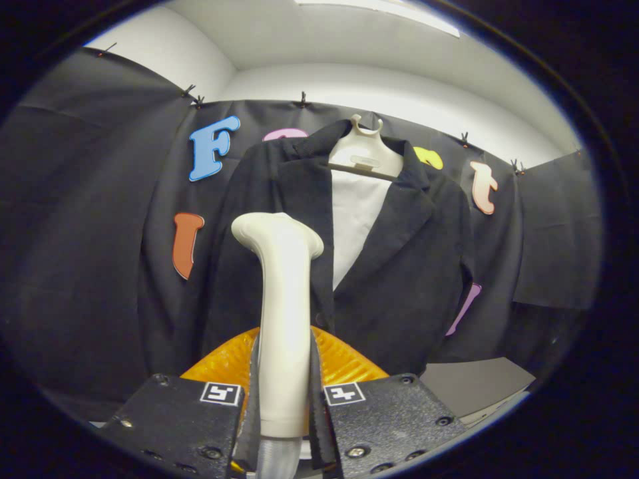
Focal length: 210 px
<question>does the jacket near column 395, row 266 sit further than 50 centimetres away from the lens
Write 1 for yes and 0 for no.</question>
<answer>0</answer>
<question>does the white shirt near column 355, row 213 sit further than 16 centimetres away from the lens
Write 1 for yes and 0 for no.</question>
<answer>1</answer>
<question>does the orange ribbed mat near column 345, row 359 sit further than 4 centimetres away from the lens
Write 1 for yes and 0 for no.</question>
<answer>1</answer>
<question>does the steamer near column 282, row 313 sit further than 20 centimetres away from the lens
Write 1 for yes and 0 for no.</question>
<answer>0</answer>
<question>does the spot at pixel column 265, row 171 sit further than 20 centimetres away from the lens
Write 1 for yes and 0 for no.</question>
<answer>1</answer>
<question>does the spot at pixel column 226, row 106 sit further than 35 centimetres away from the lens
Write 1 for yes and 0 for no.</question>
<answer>1</answer>
